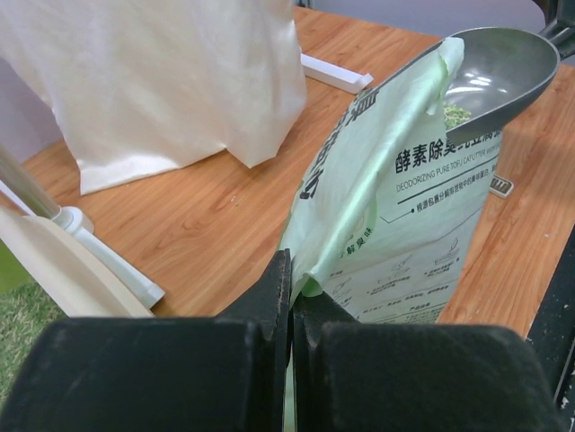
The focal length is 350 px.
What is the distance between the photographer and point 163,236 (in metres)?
0.436

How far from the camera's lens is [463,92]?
0.781 feet

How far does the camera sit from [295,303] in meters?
0.093

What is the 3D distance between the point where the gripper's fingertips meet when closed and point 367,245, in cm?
5.6

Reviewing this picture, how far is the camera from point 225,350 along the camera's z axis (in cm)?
3.3

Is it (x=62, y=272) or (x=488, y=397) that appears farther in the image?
(x=62, y=272)

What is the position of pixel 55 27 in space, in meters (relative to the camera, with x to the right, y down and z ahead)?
(-0.262, -0.211, 0.382)

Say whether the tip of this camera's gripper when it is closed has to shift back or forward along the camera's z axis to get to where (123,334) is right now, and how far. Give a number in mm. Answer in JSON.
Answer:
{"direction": "back", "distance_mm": 116}

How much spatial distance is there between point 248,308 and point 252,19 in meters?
0.338

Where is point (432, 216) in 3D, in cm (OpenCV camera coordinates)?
(8.3, -0.2, 20.8)

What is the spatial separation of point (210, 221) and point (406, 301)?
0.274 metres

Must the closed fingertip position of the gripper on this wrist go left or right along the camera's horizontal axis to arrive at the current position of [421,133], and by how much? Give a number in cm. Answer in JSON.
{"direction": "right", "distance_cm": 6.9}

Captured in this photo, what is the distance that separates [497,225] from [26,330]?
513mm

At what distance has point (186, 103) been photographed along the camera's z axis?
441 millimetres

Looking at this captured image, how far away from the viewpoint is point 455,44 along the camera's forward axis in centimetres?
15.1

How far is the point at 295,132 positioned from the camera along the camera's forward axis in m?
0.535

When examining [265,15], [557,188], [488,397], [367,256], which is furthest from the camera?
[557,188]

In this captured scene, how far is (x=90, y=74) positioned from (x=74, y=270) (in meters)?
0.267

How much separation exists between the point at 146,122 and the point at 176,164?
0.071m

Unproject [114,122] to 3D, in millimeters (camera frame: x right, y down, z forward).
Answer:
(-238, -129, 465)

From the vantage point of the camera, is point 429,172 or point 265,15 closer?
point 429,172

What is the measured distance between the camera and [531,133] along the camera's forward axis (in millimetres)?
479

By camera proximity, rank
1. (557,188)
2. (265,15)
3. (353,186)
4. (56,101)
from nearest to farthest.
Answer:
(353,186) → (265,15) → (557,188) → (56,101)

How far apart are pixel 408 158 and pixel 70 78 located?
0.431m

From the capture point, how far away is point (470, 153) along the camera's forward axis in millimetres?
209

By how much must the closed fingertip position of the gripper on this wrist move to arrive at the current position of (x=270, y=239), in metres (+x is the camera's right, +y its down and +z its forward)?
(-0.025, 0.006, 0.266)

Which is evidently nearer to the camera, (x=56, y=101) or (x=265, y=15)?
(x=265, y=15)
